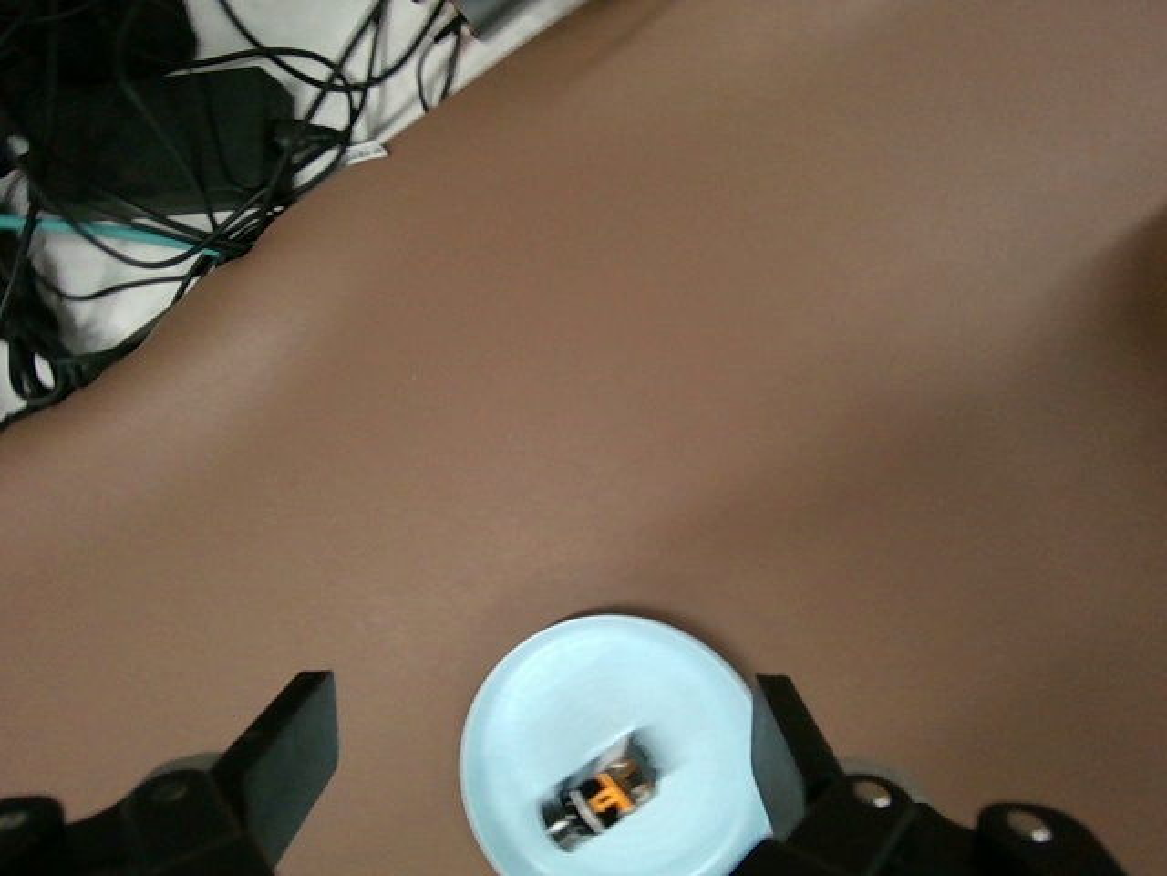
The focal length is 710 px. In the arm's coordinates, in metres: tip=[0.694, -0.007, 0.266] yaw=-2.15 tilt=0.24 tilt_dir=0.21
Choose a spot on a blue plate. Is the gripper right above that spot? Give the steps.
Blue plate: pixel (586, 683)
Going straight down, the gripper lands at: (650, 582)
Offset right in the image ~ -0.040 m
Offset up in the image ~ -0.060 m
Image right, in the arm's axes = (cos(yaw), sin(yaw)) = (cos(-2.15), sin(-2.15)) = (-0.547, -0.837)
Image up, in the arm's axes = (-sin(yaw), cos(yaw)) = (0.837, -0.547)
Move = offset right * image right + offset up * image up = -0.040 * (-0.547, -0.837) + (-0.060) * (0.837, -0.547) = (-0.028, 0.066) m
Target = tip + move = (0.694, -0.007) + (-0.028, 0.066) = (0.666, 0.059) m
Length of the move = sqrt((-0.028)**2 + 0.066**2) = 0.072 m
Lined up (within 0.02 m)? 0.072 >= 0.02, so no
